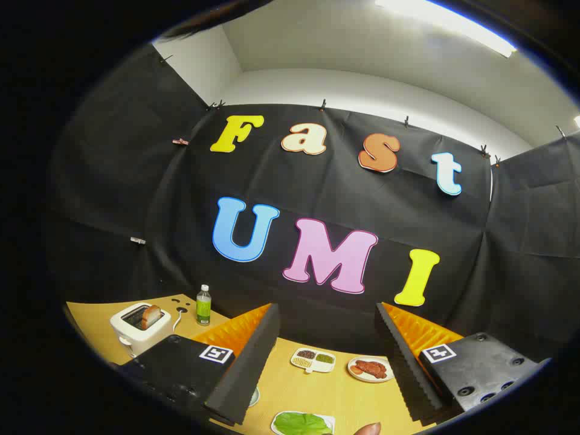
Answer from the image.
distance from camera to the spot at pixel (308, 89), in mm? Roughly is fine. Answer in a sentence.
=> The camera sees the spot at pixel (308, 89) at a depth of 1156 mm.
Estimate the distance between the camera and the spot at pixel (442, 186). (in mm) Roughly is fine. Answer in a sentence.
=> The spot at pixel (442, 186) lies at roughly 749 mm from the camera.
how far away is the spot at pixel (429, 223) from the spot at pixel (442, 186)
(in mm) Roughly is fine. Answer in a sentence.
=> Measured in 3D, the distance from the spot at pixel (442, 186) to the spot at pixel (429, 223) is 245 mm.
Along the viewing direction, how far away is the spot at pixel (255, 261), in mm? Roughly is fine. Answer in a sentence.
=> Looking through the camera, the spot at pixel (255, 261) is about 849 mm away.
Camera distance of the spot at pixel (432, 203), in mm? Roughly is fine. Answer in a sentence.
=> From the lens, the spot at pixel (432, 203) is about 736 mm away.
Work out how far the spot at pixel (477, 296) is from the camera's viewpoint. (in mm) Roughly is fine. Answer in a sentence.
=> The camera sees the spot at pixel (477, 296) at a depth of 545 mm.
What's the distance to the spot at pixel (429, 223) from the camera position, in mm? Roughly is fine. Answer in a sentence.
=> The camera sees the spot at pixel (429, 223) at a depth of 719 mm.
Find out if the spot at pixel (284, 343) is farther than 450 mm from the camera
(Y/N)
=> Y
